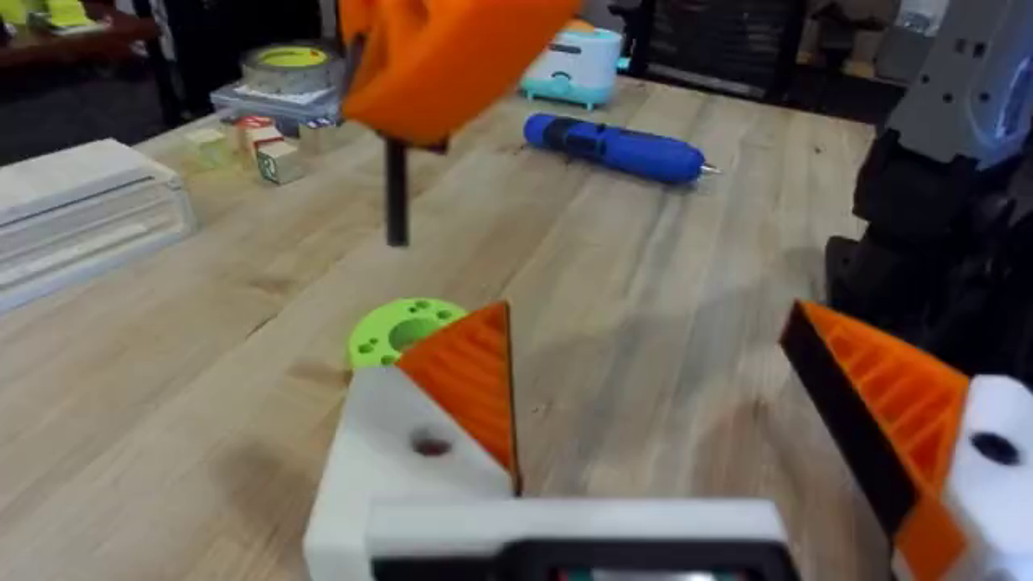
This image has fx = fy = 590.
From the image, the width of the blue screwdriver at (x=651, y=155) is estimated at 4 cm.
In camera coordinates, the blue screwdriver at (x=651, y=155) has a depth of 63 cm.
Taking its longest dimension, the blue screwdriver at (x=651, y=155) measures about 23 cm.
